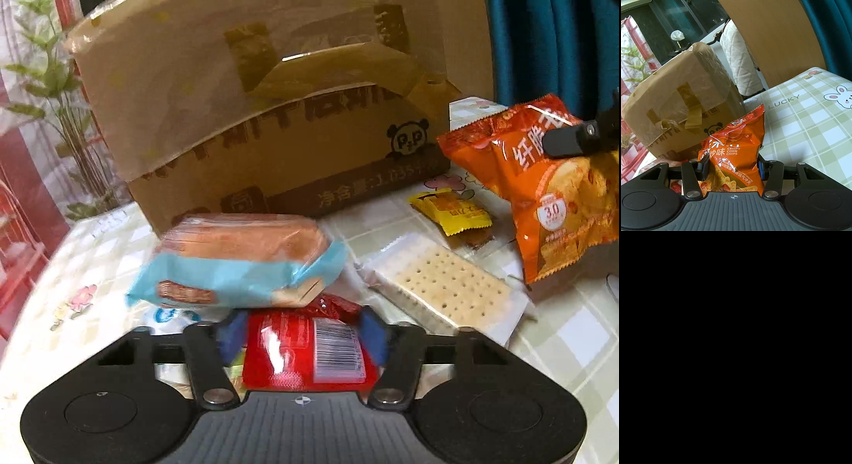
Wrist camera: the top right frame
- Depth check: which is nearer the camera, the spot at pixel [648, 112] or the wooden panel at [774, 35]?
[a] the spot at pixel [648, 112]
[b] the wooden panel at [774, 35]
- [a] the spot at pixel [648, 112]
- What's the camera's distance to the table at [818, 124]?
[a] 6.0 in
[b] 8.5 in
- [b] 8.5 in
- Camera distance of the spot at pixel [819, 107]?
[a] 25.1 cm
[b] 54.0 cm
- [a] 25.1 cm
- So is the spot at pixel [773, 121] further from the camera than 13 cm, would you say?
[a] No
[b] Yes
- [b] Yes
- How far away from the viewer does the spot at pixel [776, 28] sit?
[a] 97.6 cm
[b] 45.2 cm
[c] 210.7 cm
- [b] 45.2 cm
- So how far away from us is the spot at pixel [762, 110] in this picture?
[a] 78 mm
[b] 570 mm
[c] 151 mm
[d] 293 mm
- [c] 151 mm
